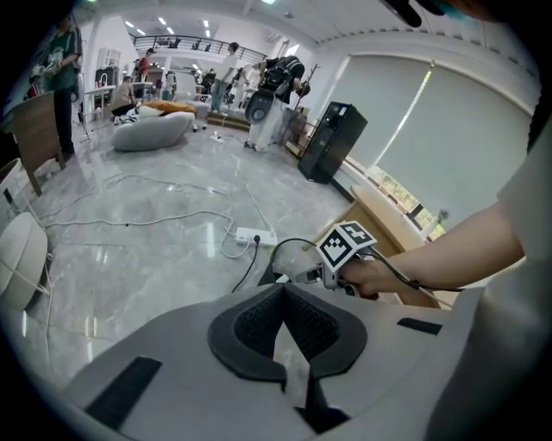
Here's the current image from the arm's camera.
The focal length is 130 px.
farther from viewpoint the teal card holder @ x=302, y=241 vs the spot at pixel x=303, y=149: Not in view.
the power strip @ x=251, y=233 depth value: 26.6 inches.
the spot at pixel x=339, y=218 camera depth: 24.0 inches.
